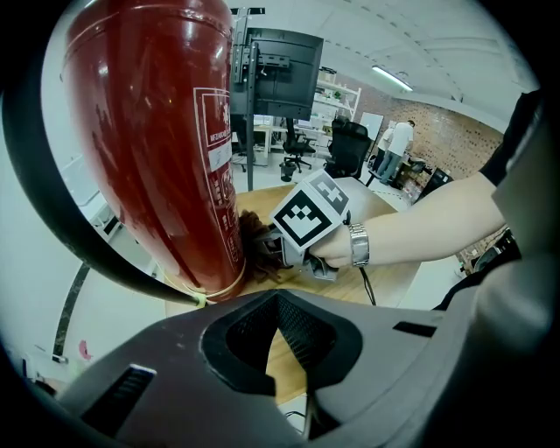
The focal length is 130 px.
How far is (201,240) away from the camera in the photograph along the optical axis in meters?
0.11

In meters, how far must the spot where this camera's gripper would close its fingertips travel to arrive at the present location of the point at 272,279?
0.20

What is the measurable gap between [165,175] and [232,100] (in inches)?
41.20

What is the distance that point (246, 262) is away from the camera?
24.7cm

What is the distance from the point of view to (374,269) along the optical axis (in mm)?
322

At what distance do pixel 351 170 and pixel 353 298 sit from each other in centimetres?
167.8

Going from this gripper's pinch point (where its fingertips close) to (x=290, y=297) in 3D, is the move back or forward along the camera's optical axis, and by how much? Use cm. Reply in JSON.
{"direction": "back", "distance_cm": 2.2}

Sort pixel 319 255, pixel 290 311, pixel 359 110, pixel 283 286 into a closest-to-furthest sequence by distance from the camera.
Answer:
pixel 290 311, pixel 319 255, pixel 283 286, pixel 359 110

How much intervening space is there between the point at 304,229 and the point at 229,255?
0.10 meters

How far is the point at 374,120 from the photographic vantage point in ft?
10.10

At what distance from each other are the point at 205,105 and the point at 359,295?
414mm

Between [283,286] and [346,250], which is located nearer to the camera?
[346,250]

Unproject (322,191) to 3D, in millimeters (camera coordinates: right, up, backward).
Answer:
(50, 30, -136)

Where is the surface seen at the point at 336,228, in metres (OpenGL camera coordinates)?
(0.078, -0.012, -0.161)

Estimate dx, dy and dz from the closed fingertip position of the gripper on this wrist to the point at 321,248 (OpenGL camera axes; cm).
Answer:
(5.4, 1.5, -6.0)

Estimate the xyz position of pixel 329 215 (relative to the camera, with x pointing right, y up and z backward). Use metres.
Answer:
(0.055, 0.004, -0.129)

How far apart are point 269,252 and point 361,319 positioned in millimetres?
168

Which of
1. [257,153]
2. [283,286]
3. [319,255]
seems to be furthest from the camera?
[257,153]

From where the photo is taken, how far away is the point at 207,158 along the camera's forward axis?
0.08m

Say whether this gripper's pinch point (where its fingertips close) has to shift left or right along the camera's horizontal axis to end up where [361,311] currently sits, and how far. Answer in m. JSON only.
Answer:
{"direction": "right", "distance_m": 0.041}

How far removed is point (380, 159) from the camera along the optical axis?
2.92 meters

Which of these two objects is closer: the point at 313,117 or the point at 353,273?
the point at 353,273

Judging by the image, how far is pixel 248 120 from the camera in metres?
0.75

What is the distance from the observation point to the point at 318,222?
0.14 m

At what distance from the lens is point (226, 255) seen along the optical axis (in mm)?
152

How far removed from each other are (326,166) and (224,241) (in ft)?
4.79

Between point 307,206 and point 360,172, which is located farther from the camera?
point 360,172
